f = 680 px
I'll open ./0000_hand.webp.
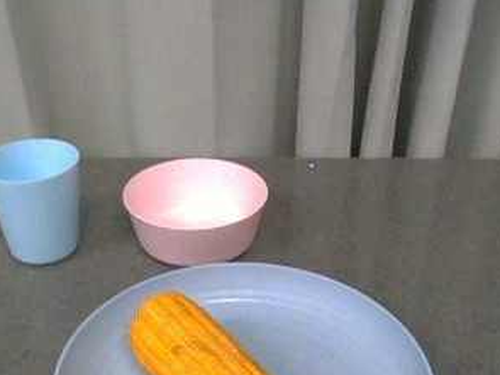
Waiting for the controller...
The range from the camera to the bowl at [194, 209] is 60 centimetres.
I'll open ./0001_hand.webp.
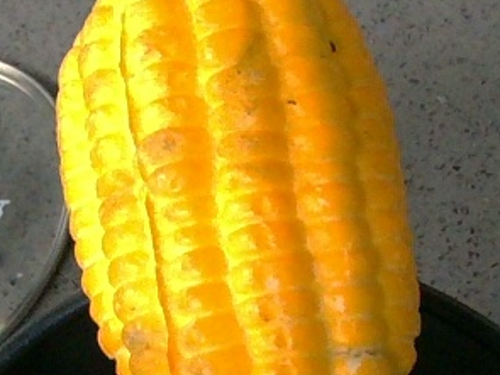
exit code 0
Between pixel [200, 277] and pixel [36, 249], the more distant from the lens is pixel [36, 249].
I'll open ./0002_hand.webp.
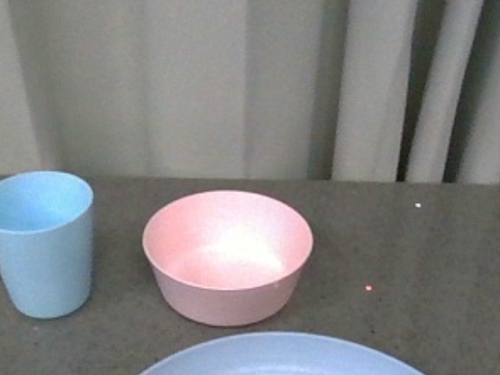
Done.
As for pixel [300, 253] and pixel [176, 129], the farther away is pixel [176, 129].
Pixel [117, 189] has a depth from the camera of 62 centimetres.
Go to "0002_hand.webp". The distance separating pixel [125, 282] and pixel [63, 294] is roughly 6 centimetres.
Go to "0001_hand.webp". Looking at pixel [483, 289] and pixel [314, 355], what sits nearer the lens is pixel [314, 355].
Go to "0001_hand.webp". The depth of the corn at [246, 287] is 7 centimetres.
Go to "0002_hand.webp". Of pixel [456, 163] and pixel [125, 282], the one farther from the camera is pixel [456, 163].
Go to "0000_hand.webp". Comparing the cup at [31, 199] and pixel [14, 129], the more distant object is pixel [14, 129].
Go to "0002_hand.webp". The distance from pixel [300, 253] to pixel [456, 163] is 25 centimetres.
